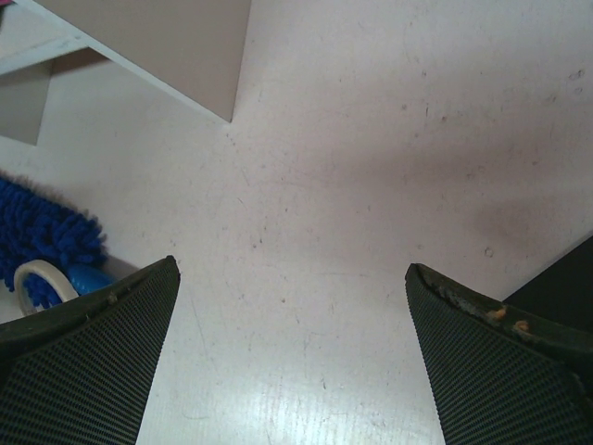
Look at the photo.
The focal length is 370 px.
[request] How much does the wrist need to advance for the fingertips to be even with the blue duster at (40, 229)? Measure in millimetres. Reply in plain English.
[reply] Measured along the approach axis, the fingertips are short of the blue duster at (40, 229) by 140 millimetres.
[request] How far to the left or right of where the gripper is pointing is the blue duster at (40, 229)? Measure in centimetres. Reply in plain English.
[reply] To line the gripper up with the blue duster at (40, 229), it needs to move 24.9 centimetres left.
